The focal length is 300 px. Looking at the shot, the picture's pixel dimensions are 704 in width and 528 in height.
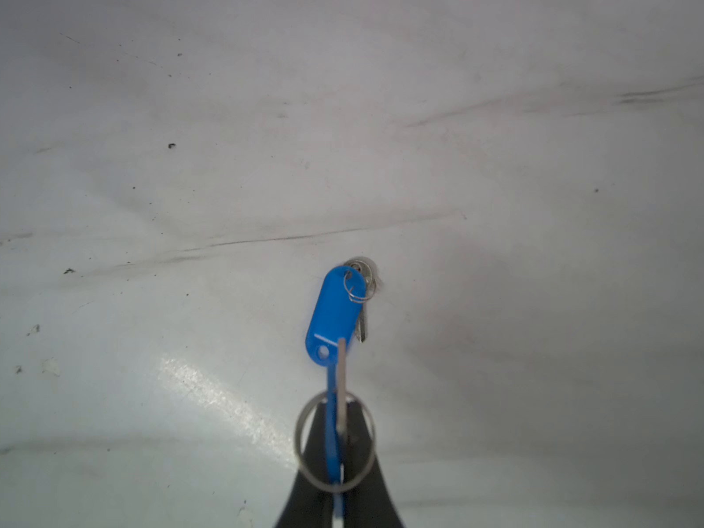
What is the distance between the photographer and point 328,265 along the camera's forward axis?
6.21 inches

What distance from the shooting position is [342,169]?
16.1 cm

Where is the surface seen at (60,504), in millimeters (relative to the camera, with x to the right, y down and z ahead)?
(-161, 124, 159)

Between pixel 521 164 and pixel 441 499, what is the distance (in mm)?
157

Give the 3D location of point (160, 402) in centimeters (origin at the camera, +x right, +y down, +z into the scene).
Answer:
(-10.5, 7.1, 15.9)

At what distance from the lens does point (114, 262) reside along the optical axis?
0.167m

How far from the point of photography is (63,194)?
17.3 centimetres

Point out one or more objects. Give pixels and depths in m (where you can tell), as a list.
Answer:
- little split ring (303, 438)
- loose blue-tagged key (333, 310): 0.153 m

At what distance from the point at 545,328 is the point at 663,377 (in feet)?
0.166

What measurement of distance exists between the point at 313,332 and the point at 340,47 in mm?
152

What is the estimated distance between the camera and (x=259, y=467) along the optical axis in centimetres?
15.3

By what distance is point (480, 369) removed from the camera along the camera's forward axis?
0.149 meters

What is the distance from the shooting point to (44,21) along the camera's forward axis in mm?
184

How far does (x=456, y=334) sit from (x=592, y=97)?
0.432 feet

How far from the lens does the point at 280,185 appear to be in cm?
16.3
